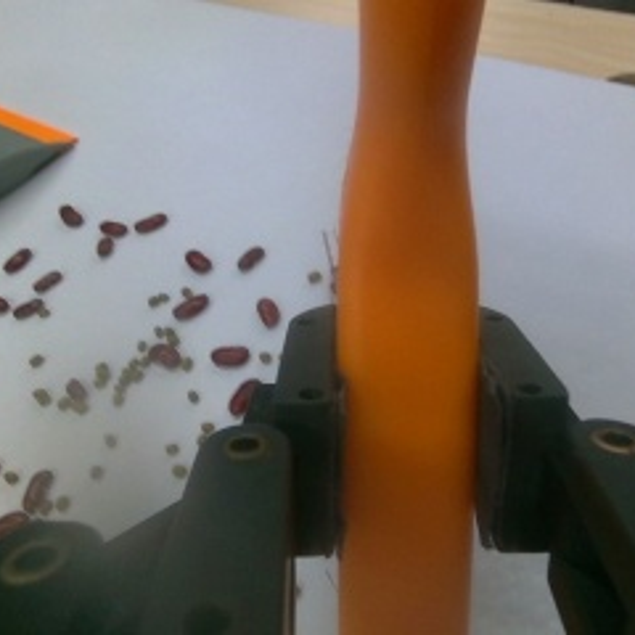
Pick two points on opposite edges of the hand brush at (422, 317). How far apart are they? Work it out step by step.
Physical span ≈ 2.1 cm
Endpoints: (336, 316), (476, 318)
Span in pixels = sqrt((476 - 336)^2 + (318 - 316)^2) = 140 px
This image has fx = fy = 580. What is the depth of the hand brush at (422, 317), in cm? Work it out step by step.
Distance from the camera = focal length * physical span / span in pixels = 580 * 2.1 / 140 = 8.7 cm
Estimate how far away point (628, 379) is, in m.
0.217
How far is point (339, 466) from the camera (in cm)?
8.1
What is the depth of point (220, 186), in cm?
31.0
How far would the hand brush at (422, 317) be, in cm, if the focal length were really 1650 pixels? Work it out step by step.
Distance from the camera = focal length * physical span / span in pixels = 1650 * 2.1 / 140 = 24.8 cm
